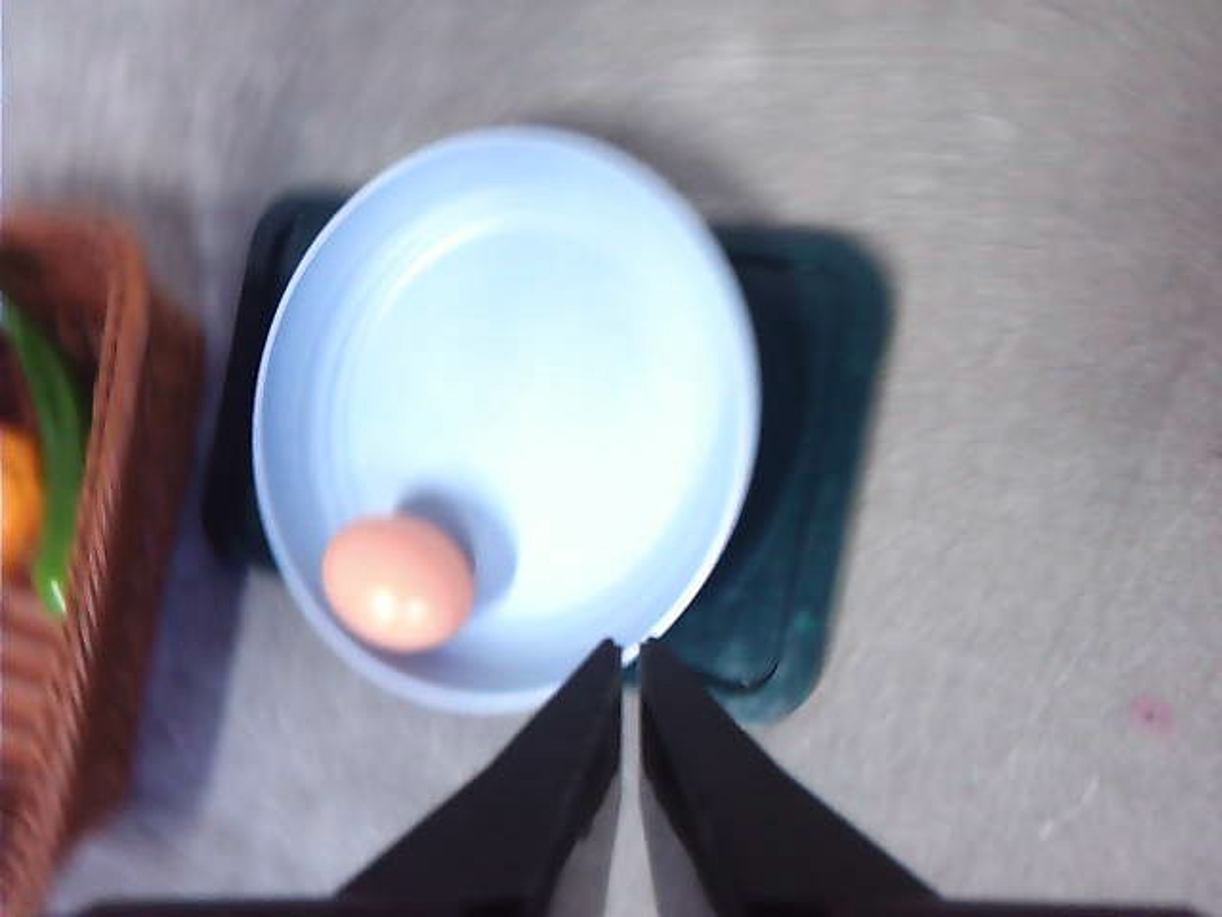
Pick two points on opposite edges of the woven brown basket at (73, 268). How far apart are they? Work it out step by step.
Physical size ≈ 24.4 cm
Edge pixels: (101, 218), (101, 814)
Apparent size = 814 - 218 = 596 px
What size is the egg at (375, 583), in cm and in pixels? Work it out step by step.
Physical size ≈ 5.1 cm
Edge pixels: (323, 583), (472, 583)
Apparent size = 472 - 323 = 149 px
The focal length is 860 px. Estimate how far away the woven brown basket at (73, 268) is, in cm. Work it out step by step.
Distance = focal length · physical size / apparent size = 860 · 24.4 / 596 = 35.2 cm
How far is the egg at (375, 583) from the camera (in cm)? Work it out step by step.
Distance = focal length · physical size / apparent size = 860 · 5.1 / 149 = 29.4 cm
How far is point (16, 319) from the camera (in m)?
0.369
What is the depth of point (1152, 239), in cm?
25.1
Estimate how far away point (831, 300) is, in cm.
28.0
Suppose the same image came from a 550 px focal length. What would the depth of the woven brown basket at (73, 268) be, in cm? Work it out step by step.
Distance = focal length · physical size / apparent size = 550 · 24.4 / 596 = 22.5 cm
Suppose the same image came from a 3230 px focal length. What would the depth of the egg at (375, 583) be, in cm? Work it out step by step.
Distance = focal length · physical size / apparent size = 3230 · 5.1 / 149 = 110.6 cm
